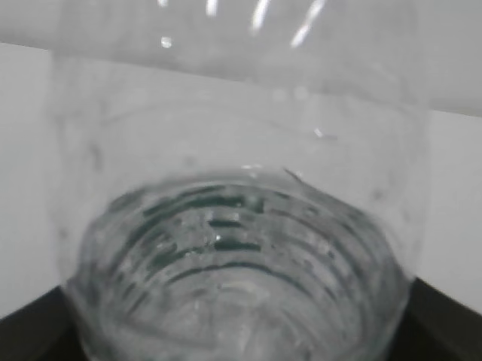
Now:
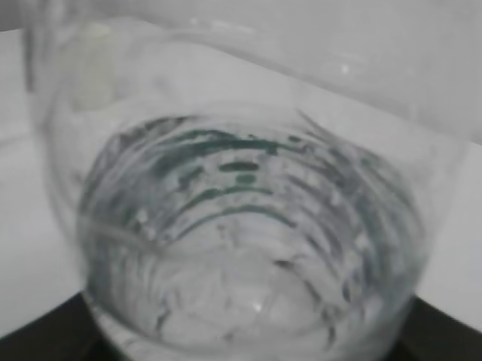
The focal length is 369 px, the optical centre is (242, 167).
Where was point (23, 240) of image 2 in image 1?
out of view
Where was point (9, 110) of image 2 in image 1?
out of view
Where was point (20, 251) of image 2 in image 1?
out of view
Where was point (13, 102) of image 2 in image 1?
out of view
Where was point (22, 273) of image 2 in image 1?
out of view
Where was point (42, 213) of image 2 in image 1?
out of view
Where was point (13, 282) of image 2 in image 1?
out of view
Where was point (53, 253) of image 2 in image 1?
out of view
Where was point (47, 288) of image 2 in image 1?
out of view
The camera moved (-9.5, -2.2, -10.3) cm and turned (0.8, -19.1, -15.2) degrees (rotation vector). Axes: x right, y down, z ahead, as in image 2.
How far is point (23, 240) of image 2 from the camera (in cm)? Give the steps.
Same point in image 1: out of view, so can't triangulate
Estimated depth ≈ 27.9 cm
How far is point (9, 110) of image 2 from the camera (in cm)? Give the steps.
Same point in image 1: out of view, so can't triangulate
Estimated depth ≈ 43.8 cm
